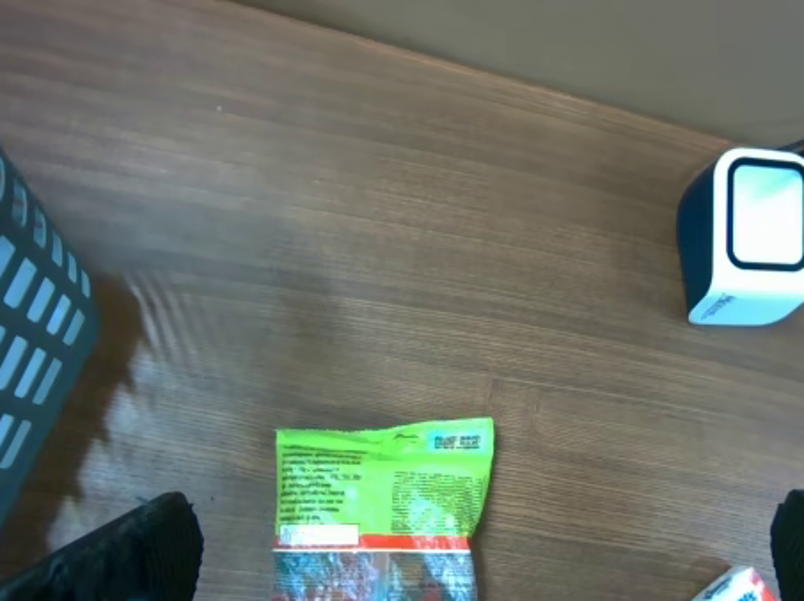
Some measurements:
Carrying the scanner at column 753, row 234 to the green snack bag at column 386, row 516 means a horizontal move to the left in the frame.
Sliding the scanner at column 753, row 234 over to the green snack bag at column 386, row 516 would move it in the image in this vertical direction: down.
